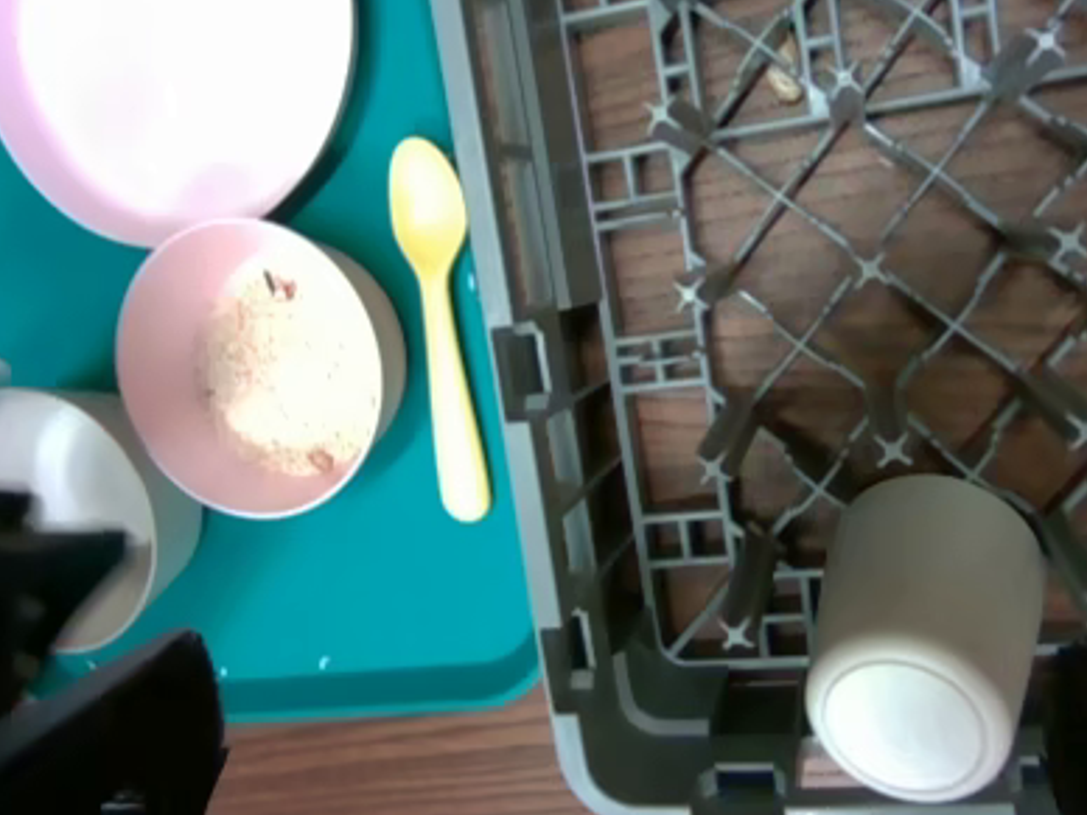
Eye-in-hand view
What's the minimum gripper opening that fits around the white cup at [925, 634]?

~6 cm

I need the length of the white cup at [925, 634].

~10 cm

